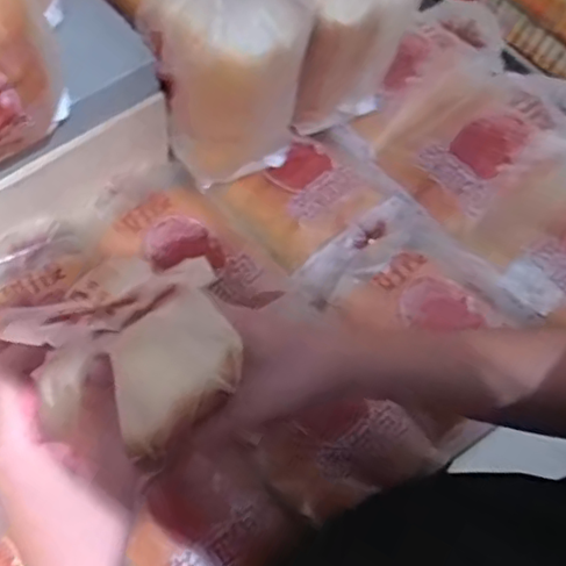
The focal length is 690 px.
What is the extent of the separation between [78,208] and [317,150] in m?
0.25

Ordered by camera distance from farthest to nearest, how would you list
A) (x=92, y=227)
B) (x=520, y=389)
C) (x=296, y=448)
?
(x=92, y=227), (x=296, y=448), (x=520, y=389)

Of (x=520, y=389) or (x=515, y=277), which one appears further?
(x=515, y=277)

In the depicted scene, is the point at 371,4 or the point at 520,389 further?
the point at 371,4

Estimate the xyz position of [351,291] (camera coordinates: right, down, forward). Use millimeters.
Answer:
(59, 7, 655)

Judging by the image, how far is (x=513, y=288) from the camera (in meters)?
0.69

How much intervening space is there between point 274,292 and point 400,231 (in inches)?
5.26

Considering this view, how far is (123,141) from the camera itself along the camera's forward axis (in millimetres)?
667

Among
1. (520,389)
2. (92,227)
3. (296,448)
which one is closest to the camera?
(520,389)

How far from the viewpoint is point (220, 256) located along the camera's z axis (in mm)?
639

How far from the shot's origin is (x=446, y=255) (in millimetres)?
674

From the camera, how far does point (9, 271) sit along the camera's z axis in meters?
0.62

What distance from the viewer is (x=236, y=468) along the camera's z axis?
57.5 cm

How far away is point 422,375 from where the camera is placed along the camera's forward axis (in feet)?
1.59

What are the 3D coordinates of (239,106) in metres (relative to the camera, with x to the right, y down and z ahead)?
(-0.039, -0.154, 0.601)

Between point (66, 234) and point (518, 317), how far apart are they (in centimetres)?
43.0

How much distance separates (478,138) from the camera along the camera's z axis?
72.0cm

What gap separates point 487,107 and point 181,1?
0.34m

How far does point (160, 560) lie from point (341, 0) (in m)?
0.48

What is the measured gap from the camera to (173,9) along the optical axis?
55.5 cm

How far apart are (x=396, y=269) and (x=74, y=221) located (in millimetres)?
310

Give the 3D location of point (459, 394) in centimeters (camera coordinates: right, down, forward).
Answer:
(11.3, 7.3, 48.5)

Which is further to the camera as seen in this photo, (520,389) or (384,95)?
(384,95)
